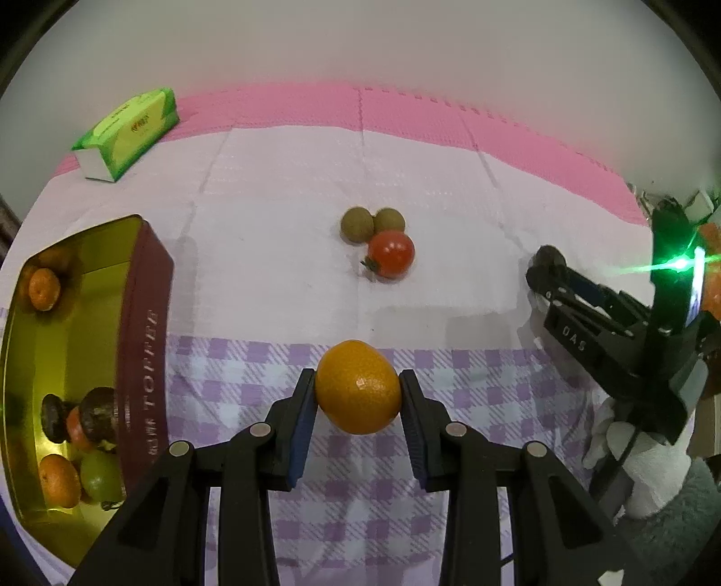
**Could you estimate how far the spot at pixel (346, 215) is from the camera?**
Approx. 7.4 inches

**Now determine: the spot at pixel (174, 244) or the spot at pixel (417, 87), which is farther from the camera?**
The spot at pixel (417, 87)

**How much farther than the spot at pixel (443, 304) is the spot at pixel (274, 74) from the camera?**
Approx. 4.4 inches

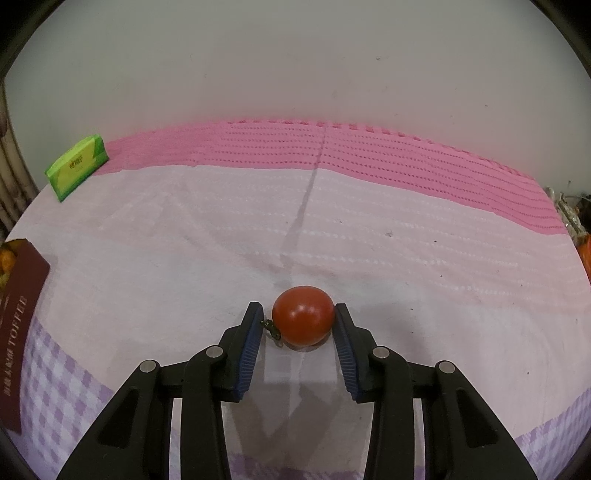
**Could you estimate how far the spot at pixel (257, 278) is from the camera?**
Approx. 5.8 inches

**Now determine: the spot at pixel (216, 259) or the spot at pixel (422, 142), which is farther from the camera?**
The spot at pixel (422, 142)

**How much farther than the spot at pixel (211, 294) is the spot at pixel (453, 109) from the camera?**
Approx. 4.1 inches

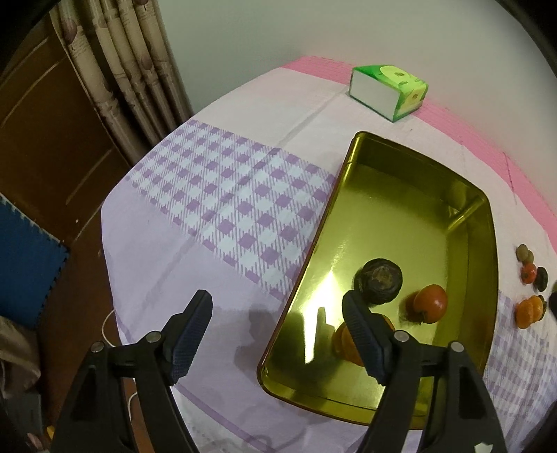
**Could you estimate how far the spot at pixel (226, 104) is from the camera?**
Approx. 11.7 inches

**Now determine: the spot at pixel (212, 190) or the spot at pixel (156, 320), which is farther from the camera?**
The spot at pixel (212, 190)

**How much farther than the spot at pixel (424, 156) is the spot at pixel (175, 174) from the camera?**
Approx. 2.5 inches

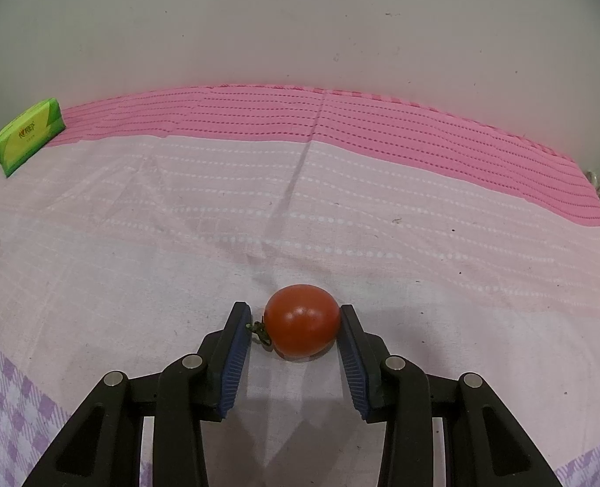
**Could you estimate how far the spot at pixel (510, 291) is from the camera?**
Approx. 5.4 inches

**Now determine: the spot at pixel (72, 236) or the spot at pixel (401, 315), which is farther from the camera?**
The spot at pixel (72, 236)

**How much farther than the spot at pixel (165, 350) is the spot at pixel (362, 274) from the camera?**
Approx. 1.2 inches

